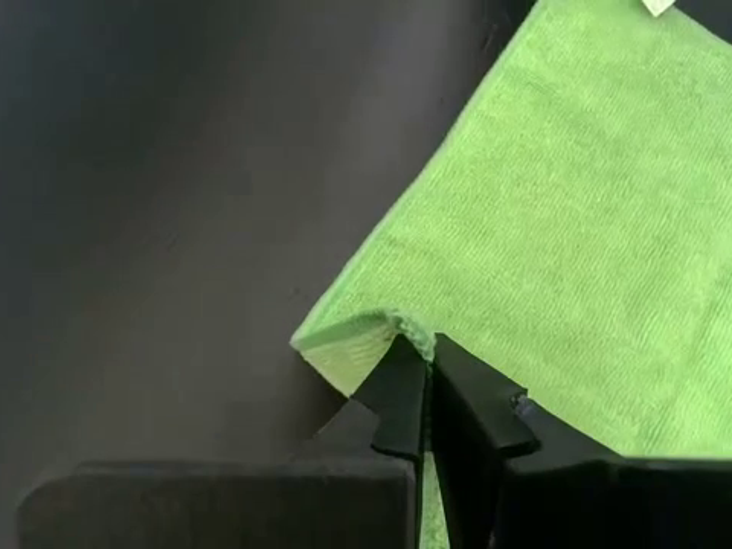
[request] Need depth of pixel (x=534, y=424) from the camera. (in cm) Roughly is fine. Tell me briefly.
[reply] It's about 7 cm away.
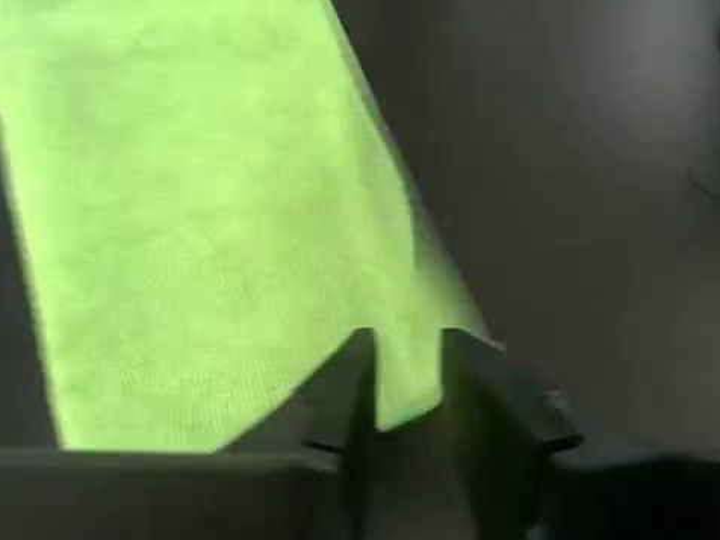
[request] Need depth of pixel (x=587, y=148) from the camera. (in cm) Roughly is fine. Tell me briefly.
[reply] It's about 23 cm away.
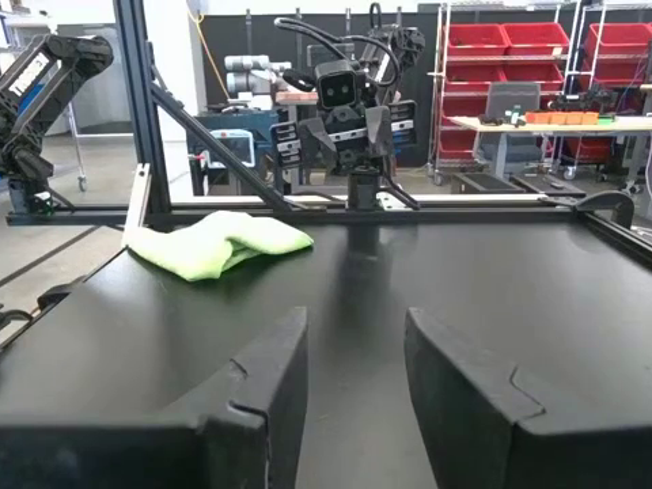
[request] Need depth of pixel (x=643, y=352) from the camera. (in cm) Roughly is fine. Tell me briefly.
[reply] It's about 40 cm away.
